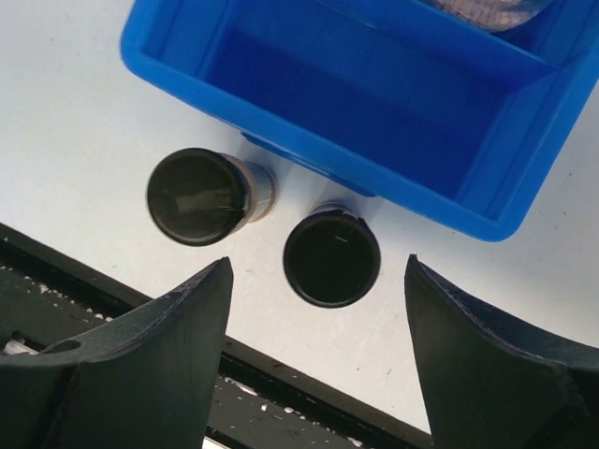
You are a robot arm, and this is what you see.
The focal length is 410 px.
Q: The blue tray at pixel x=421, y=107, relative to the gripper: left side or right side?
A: right
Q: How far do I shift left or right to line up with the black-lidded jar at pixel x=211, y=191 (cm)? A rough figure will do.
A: left 4 cm
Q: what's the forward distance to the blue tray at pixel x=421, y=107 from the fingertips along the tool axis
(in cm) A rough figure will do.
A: 14 cm
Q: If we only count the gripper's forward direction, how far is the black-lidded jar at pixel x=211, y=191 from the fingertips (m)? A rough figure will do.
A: 0.03 m
